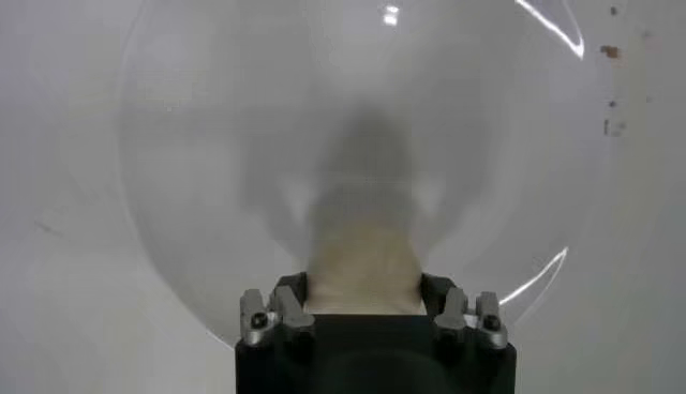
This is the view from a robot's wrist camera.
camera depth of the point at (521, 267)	26 centimeters
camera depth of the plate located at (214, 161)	24 centimeters
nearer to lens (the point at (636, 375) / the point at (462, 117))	the point at (462, 117)
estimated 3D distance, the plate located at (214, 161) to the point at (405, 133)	13 centimeters
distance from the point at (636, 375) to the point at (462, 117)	26 centimeters
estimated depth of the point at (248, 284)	25 centimeters
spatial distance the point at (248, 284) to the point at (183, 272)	4 centimeters
